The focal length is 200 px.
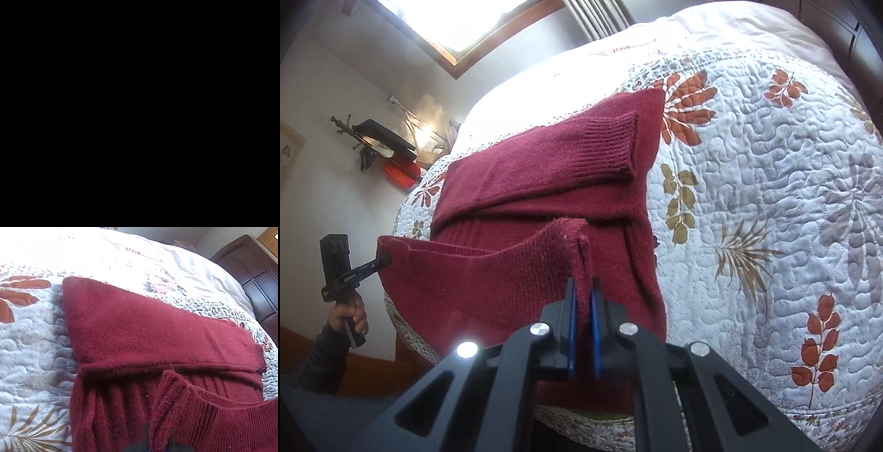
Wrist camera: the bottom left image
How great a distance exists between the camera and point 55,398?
20.3 centimetres

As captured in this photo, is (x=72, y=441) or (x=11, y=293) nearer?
(x=72, y=441)

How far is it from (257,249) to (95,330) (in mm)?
1683

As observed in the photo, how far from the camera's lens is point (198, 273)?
1.137 metres

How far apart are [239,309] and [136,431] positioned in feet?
2.113

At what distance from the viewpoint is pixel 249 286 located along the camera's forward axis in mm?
1308

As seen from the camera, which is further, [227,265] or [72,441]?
[227,265]

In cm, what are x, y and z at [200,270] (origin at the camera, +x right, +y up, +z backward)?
(37.3, 45.2, -116.0)

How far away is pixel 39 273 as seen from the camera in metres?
0.371

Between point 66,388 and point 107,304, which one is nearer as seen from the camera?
point 66,388

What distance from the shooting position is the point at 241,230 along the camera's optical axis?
5.042 feet

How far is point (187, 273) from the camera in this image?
3.624 feet

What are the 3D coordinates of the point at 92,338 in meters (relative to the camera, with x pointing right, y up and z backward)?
(-0.059, 0.003, -0.250)

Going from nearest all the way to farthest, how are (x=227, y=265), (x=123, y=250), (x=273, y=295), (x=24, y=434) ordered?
(x=24, y=434) → (x=123, y=250) → (x=273, y=295) → (x=227, y=265)

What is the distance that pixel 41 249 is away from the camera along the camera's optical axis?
2.412 feet

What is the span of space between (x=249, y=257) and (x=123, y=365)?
1.642m

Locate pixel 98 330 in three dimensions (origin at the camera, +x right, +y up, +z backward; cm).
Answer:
(-5.4, 1.4, -26.2)

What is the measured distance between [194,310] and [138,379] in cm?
40.6

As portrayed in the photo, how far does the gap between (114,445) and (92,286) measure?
0.232m

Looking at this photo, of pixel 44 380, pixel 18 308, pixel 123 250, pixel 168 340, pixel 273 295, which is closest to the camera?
pixel 44 380

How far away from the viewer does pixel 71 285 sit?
28.8cm

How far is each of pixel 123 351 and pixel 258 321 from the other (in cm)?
126.2

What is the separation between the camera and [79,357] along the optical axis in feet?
0.742
